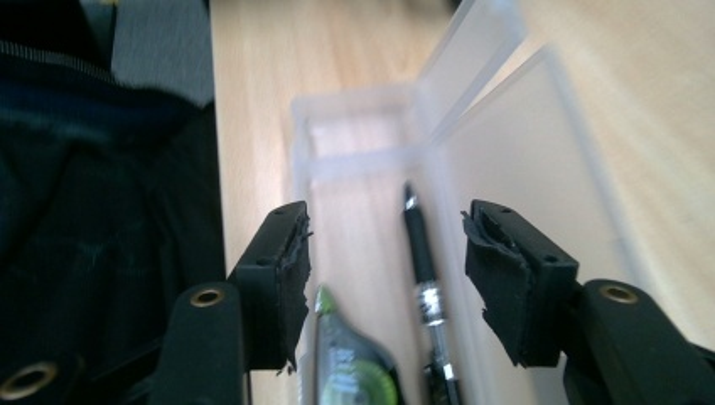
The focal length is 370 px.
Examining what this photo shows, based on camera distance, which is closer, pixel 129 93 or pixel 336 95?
pixel 336 95

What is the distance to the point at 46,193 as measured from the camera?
20.2 centimetres

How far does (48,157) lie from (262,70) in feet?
0.463

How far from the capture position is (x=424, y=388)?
0.164m

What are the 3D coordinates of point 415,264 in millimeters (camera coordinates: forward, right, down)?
(179, 29, 30)

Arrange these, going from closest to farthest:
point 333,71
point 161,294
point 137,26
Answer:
point 161,294
point 333,71
point 137,26

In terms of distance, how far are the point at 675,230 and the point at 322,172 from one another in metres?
0.182

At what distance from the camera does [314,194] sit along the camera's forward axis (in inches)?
8.13

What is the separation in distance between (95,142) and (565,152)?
0.315 metres

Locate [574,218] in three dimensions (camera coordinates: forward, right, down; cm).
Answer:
(18.7, 11.1, 0.8)

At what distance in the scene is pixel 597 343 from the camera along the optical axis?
5.9 centimetres

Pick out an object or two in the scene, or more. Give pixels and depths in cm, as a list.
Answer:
- tape dispenser [351,358]: 16.8 cm
- tray [538,144]: 20.5 cm
- black pen [422,260]: 17.7 cm

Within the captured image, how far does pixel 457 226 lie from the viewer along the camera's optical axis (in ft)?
0.627

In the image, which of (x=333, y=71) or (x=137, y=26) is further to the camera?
(x=137, y=26)

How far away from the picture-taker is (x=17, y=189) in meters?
0.192

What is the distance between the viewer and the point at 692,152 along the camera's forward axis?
193mm

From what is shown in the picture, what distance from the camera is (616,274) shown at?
17.4 cm

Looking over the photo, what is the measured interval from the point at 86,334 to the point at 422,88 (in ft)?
0.734
